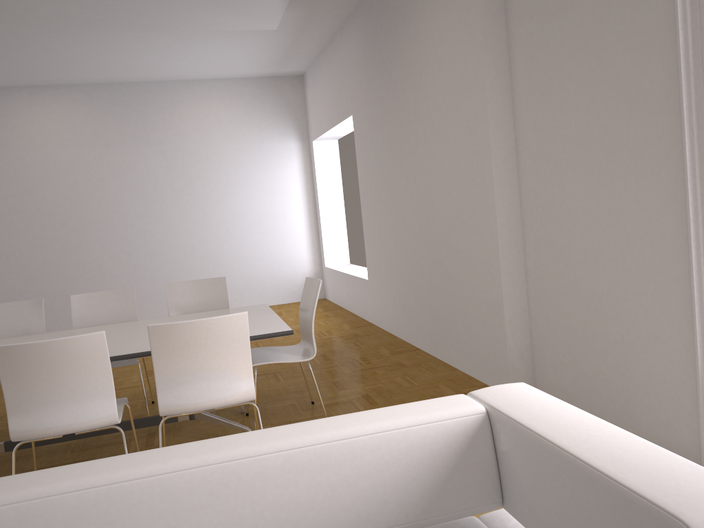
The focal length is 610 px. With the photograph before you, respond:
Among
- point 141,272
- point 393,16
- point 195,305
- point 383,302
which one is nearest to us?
point 195,305

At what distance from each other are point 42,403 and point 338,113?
5.55 meters

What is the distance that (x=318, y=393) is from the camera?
387 cm

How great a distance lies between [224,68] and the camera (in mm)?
8541

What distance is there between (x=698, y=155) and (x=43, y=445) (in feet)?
13.8

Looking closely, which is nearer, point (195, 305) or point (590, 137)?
point (590, 137)

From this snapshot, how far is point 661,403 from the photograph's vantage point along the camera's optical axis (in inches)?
119

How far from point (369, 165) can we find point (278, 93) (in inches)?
133

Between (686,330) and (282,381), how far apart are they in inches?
126

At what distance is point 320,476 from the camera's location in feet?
4.61

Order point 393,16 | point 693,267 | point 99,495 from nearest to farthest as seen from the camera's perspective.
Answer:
point 99,495
point 693,267
point 393,16

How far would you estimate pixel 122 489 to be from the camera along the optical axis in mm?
1308

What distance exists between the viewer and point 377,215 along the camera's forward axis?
21.6 ft

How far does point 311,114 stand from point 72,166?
350cm

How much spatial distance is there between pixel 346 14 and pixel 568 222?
4173 mm

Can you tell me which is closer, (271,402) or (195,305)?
(271,402)

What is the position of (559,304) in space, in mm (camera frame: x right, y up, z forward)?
(1285, -333, 3778)

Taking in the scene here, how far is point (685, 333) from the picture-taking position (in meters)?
2.83

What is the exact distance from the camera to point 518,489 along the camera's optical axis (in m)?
1.43

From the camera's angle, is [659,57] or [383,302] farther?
[383,302]

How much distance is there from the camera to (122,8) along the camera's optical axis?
537 cm

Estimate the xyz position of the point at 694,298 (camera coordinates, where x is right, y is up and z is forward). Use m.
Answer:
(1.52, -0.21, 2.70)

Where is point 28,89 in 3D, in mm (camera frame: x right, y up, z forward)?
(-4493, 2243, 8467)
